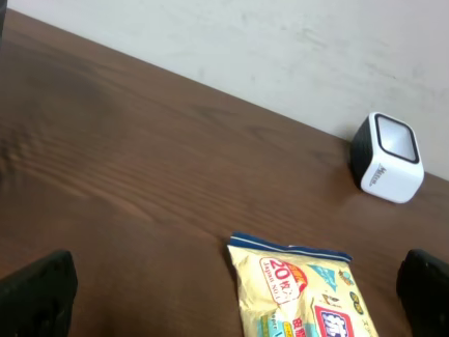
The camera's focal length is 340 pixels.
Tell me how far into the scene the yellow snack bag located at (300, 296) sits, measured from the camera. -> 0.26 metres
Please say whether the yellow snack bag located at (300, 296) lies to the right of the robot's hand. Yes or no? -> Yes
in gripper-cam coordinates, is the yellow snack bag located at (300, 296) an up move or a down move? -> Down
